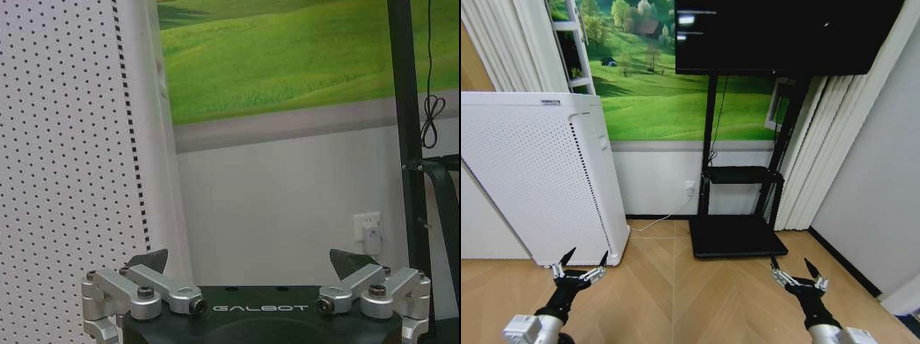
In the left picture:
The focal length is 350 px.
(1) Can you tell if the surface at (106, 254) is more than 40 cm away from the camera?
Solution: Yes
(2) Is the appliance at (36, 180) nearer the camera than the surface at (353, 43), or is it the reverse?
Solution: The appliance at (36, 180)
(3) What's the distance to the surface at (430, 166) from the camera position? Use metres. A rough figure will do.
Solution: 0.82 m
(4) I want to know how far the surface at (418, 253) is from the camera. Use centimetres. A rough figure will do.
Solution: 92 cm
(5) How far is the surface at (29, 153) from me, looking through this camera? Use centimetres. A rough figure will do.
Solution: 51 cm
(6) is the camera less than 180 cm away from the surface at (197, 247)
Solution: Yes
